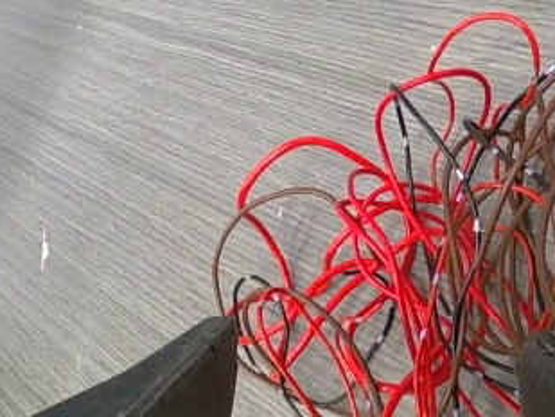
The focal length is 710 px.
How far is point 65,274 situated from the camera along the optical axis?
0.372 metres

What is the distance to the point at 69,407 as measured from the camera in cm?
10.1

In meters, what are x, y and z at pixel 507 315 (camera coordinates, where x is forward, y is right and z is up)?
(0.199, 0.068, -0.031)

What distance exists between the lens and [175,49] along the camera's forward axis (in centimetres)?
35.1

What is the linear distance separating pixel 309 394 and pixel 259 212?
3.04 inches

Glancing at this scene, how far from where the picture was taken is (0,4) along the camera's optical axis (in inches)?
19.36

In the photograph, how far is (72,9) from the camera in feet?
1.401

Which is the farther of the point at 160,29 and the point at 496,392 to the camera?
the point at 160,29

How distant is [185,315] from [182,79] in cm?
11.1

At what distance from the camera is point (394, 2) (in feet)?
0.864

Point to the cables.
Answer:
(527, 259)

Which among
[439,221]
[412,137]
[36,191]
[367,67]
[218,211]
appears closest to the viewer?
[439,221]

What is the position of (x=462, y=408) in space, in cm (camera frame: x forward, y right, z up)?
(20.6, 5.6, -6.1)

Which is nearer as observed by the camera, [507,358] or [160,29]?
[507,358]

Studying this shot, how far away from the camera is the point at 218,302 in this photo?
292mm

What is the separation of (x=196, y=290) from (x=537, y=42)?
0.168 metres

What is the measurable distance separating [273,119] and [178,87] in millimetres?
69

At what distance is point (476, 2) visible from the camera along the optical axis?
238 mm
